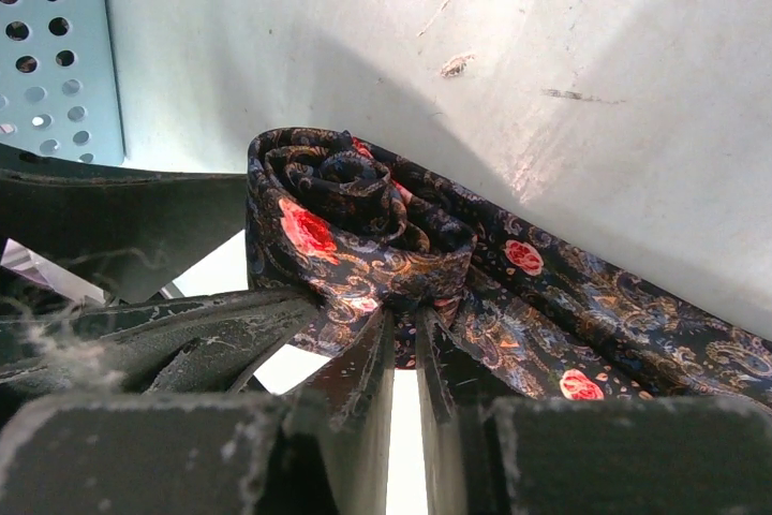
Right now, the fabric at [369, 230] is 1.3 inches from the gripper tips.
